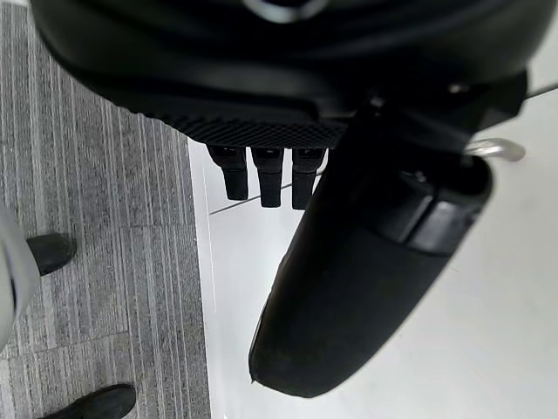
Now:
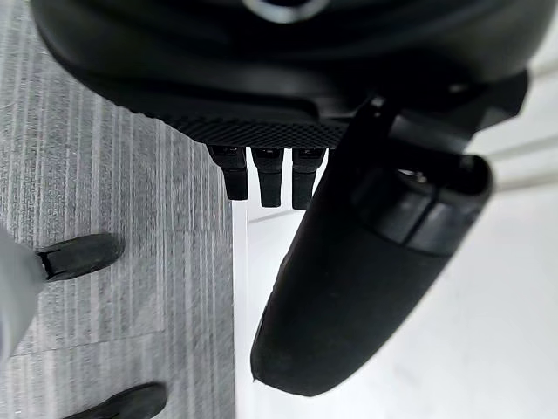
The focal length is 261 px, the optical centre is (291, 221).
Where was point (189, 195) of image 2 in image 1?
[145, 188]
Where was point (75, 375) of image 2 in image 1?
[34, 383]
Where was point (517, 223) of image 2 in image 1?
hidden
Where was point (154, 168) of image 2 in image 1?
[103, 161]
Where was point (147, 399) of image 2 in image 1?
[114, 401]
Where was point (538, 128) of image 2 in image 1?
hidden
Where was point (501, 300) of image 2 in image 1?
hidden
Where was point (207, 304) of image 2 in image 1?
[173, 300]
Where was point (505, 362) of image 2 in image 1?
[431, 329]
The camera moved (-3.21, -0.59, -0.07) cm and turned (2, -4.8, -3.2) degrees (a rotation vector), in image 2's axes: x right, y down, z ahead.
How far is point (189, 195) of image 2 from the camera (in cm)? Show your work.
Match in image 1: (145, 188)
Lens distortion: small
With the camera's turn undone = (145, 188) rotated by (-2, 4.8, 3.2) degrees = (175, 191)
Disparity in x = 175 − 189 = -14 px
Pixels from centre = 175 − 291 = -116 px
Depth = (focal length × move right − pixels from centre × move ahead) ÷ disparity = (261 × (-3.21) − (-116) × (-0.07)) ÷ (-14) = (-837.81 − 8.12) ÷ (-14) = -845.93 ÷ (-14) = 60.4 cm
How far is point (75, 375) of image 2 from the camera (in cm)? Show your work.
Match in image 1: (34, 383)
Lens distortion: too large to triangulate
Depth by eye ≈ 47.1 cm
